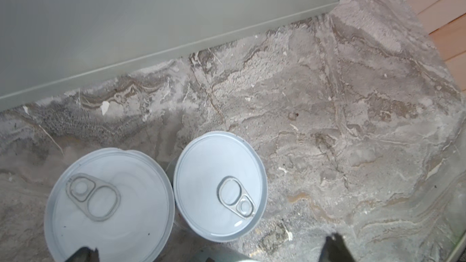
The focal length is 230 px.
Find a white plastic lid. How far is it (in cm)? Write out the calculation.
Location: (111, 208)
Opposite edges: (54, 185), (166, 241)
Size in pixels = sqrt((166 - 54)**2 + (241 - 185)**2) = 125 px
Physical size ~ 7.6 cm
Distance = focal length * physical size / size in pixels = 230 * 7.6 / 125 = 14.0 cm
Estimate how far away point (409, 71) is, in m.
0.403
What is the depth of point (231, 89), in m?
0.269
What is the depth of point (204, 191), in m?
0.167
